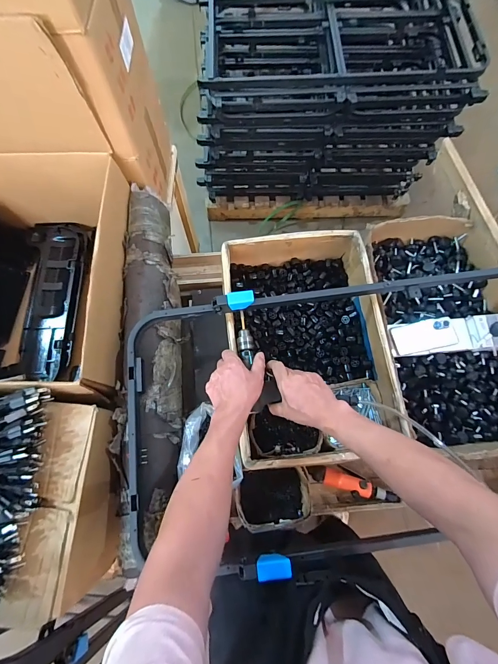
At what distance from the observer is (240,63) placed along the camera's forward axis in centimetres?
156.1

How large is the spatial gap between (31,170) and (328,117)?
3.538 ft

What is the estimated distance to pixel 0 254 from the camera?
882 millimetres

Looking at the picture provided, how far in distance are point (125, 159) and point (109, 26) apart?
235mm

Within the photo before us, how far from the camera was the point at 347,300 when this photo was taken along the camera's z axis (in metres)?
0.89

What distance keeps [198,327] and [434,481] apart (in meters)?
0.74

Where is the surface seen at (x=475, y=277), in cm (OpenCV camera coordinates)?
(60.2, -14.5, 85.6)

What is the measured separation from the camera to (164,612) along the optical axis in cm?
32.8

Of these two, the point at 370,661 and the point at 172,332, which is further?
the point at 172,332

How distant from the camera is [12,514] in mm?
536

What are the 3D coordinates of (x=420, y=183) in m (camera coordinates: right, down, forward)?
(0.959, -0.830, 1.803)

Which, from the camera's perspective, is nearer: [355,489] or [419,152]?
[355,489]

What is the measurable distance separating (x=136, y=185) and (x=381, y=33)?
1.65 metres

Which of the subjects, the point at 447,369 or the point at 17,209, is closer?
the point at 447,369

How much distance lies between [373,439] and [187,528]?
297 mm

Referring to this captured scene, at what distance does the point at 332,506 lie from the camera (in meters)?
0.80

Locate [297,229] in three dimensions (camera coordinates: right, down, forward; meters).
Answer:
(0.278, -0.587, 1.850)

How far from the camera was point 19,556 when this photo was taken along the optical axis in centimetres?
53.8

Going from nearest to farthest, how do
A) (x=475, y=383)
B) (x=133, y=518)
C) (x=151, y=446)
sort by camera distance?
(x=133, y=518), (x=151, y=446), (x=475, y=383)

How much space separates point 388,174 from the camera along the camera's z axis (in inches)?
64.68

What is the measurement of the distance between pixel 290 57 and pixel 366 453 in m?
1.84

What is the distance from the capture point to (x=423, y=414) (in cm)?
79.0

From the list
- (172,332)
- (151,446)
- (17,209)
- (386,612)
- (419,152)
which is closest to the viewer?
(386,612)
